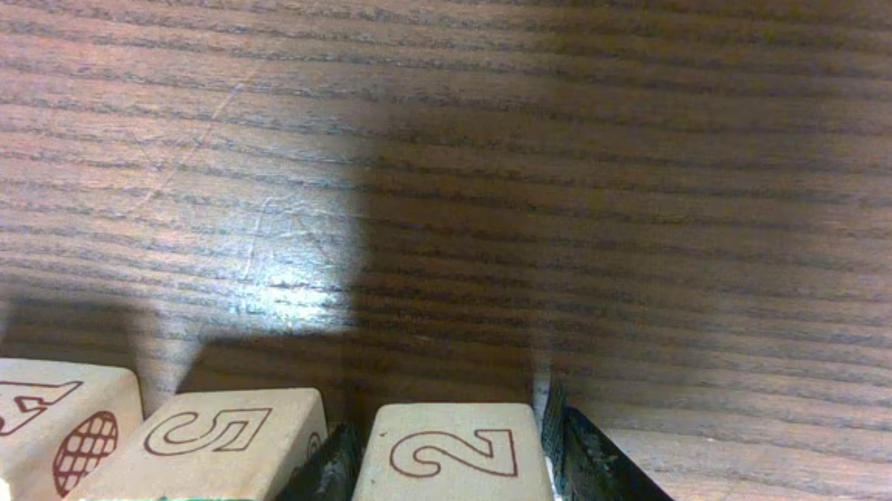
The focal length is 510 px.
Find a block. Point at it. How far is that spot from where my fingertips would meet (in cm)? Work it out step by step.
Where the fingertips would meet: at (443, 461), depth ≈ 9.5 cm
Block: at (452, 495), depth ≈ 7.2 cm
Ahead = object depth - fingertip depth = 7.2 - 9.5 = -2.3 cm
Right of the fingertips ≈ 0.1 cm
Down from the fingertips ≈ -0.3 cm
Straight-line distance = √(ahead² + right² + down²) = √((-2.3)² + 0.1² + (-0.3)²) = 2.3 cm
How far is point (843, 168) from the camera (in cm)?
8.2
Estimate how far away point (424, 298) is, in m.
0.091
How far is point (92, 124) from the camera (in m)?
0.084
